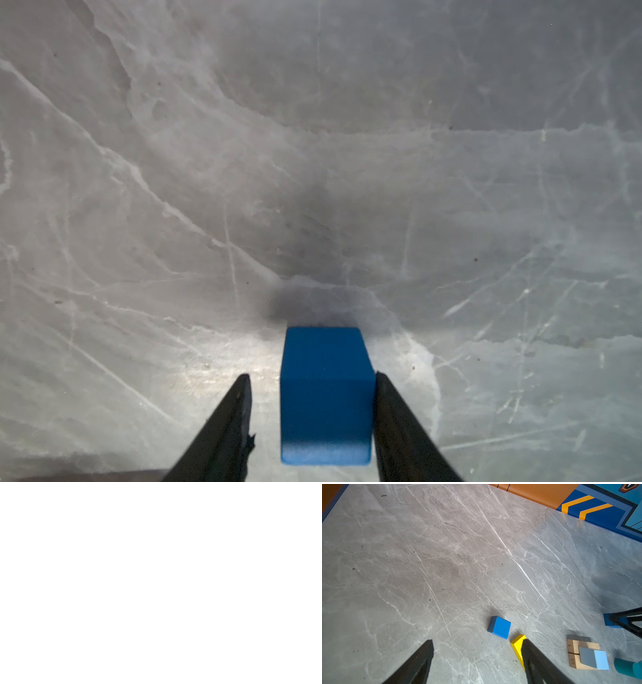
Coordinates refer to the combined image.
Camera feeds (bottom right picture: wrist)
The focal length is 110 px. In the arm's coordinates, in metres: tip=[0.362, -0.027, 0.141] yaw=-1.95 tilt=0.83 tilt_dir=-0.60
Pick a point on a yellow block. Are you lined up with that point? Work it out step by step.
Yellow block: pixel (516, 643)
Going straight down, the gripper lands at: (461, 634)
Error right in the image ≈ 0.106 m
Error up in the image ≈ -0.017 m
Image right, in the arm's axes = (cos(yaw), sin(yaw)) = (cos(-1.95), sin(-1.95)) = (-0.370, -0.929)
Image up, in the arm's axes = (-sin(yaw), cos(yaw)) = (0.929, -0.370)
Move = error right × image right + error up × image up = 0.106 × (-0.370, -0.929) + (-0.017) × (0.929, -0.370) = (-0.055, -0.092) m
New position = tip + move = (0.362, -0.027) + (-0.055, -0.092) = (0.307, -0.119) m
Distance to move = √((-0.055)² + (-0.092)²) = 0.107 m
Lined up (within 0.02 m)? 0.107 ≥ 0.02, so no
